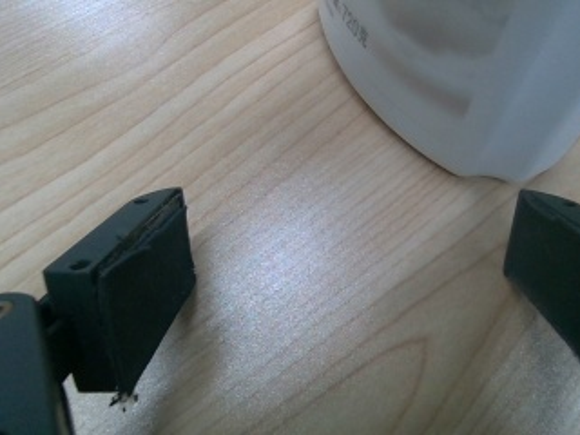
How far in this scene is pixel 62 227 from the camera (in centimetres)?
11.0

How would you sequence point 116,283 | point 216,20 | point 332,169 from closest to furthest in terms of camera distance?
point 116,283
point 332,169
point 216,20

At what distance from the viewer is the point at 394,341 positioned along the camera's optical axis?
0.092 metres

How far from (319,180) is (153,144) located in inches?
2.00

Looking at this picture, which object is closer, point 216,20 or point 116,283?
point 116,283

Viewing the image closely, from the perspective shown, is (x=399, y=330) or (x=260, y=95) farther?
(x=260, y=95)

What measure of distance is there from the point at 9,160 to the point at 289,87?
8.4 cm

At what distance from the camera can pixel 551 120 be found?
0.085 metres

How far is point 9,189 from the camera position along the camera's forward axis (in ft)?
0.380

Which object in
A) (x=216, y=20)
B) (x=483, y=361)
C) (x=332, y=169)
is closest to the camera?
(x=483, y=361)

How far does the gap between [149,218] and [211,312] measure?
0.031 m

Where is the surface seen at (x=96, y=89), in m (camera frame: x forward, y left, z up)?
(0.130, 0.061, 0.041)

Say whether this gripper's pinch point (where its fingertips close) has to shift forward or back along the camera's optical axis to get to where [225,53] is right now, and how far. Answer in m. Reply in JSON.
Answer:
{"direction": "forward", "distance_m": 0.024}

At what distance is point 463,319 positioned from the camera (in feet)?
0.306

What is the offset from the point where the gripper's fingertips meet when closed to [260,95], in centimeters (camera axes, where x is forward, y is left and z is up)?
(1.6, 2.9, 4.1)

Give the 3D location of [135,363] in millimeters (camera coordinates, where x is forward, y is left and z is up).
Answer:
(71, 27, -26)

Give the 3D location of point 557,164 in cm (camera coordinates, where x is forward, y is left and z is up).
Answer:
(11.0, -7.9, 1.6)

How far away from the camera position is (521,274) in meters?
0.087

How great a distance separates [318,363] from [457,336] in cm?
3.4

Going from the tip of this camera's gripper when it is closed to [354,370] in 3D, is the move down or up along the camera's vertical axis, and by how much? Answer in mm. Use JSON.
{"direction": "down", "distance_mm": 34}

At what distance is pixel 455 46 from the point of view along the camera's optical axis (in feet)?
0.270

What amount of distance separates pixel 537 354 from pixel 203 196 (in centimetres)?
9.4

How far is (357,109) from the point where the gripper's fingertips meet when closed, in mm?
38

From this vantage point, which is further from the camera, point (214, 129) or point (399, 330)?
point (214, 129)

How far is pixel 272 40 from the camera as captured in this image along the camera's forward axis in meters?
0.136

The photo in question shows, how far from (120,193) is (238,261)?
0.040 meters

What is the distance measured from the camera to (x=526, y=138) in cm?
9.1
